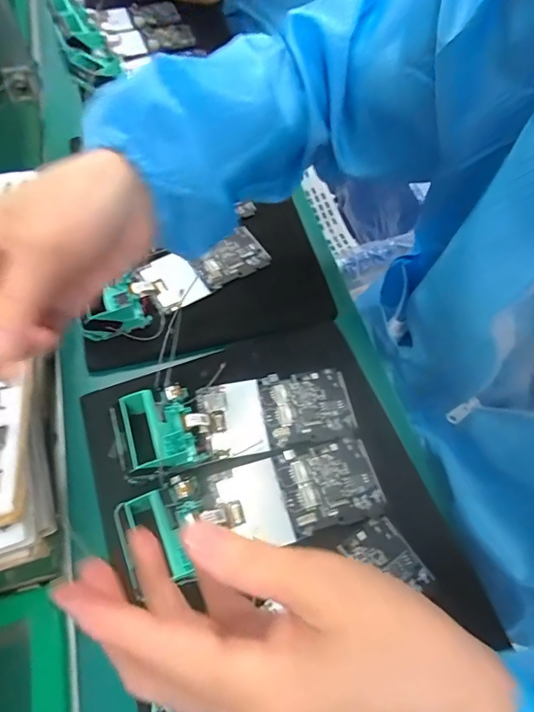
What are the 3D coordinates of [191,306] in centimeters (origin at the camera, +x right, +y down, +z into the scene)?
(-7.7, -5.0, 45.4)

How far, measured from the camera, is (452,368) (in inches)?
11.91

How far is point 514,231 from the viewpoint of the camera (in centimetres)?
23.5

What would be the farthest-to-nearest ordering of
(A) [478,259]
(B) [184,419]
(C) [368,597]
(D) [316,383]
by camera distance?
(D) [316,383] > (B) [184,419] > (A) [478,259] > (C) [368,597]

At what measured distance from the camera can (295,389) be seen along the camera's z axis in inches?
15.85

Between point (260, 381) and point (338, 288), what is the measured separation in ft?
0.577

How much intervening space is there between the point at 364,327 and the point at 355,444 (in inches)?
6.45

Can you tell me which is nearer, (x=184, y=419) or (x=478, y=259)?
(x=478, y=259)

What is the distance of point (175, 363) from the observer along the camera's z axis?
424 millimetres

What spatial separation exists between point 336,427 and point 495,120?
24.6 centimetres

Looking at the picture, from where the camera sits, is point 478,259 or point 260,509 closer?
point 478,259

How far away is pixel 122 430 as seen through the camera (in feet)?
1.171

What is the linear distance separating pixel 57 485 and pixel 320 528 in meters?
0.214

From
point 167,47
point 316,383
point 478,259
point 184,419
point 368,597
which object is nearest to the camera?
point 368,597

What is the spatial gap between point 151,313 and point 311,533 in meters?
0.249

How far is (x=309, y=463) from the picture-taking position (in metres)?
0.370

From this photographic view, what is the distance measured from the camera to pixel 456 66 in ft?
0.806

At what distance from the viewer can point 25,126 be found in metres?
0.602

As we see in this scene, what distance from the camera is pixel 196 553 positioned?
6.93 inches

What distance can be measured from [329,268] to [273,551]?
1.265 ft

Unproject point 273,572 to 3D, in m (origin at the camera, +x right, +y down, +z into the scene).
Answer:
(0.002, 0.084, 0.175)

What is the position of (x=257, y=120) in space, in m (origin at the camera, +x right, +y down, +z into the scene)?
(-0.006, -0.148, 0.283)

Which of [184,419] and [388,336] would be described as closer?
[184,419]
